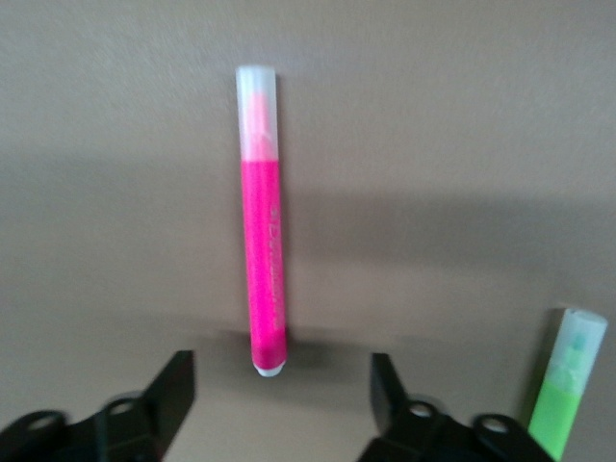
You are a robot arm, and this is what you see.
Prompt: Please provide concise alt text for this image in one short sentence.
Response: Two brightly coloured markers lie on a plain greyish surface near a black robotic gripper.

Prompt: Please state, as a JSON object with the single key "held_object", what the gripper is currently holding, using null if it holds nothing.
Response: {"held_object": null}

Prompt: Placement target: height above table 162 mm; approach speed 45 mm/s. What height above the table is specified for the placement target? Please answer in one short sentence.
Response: The specified height above the table is 162 mm.

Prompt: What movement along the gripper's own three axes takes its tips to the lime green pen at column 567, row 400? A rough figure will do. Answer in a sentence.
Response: Seen from the gripper's frame, the fingertips reach the lime green pen at column 567, row 400 by moving 13 cm right, 2 cm down and 0 cm back.

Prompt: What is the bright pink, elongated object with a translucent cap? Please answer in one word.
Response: Marker

